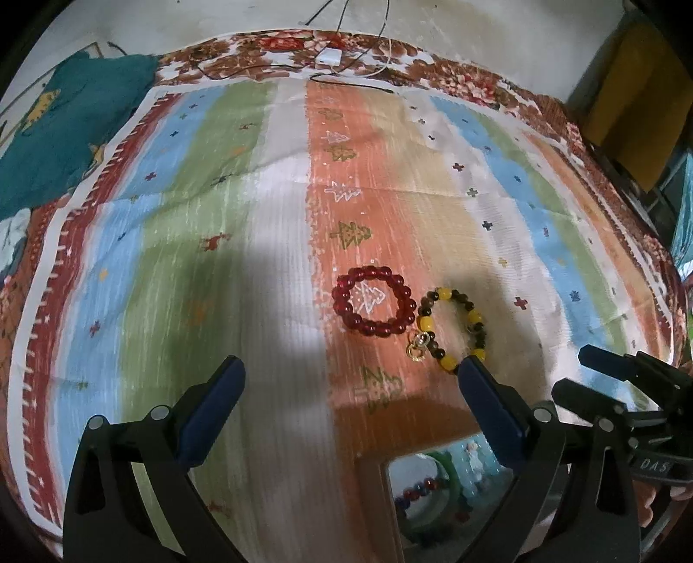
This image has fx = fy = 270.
striped cloth pixel ... [217, 217]
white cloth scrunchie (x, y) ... can't see any white cloth scrunchie
